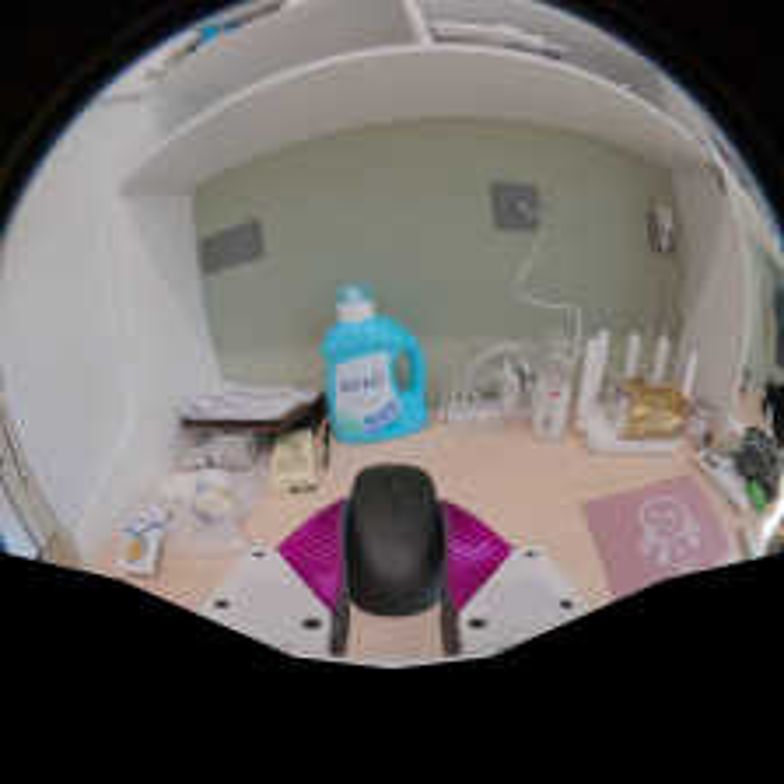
### Measure the width of the blue detergent bottle from the image.
16.4 cm.

### The blue detergent bottle: how long?
25.5 cm.

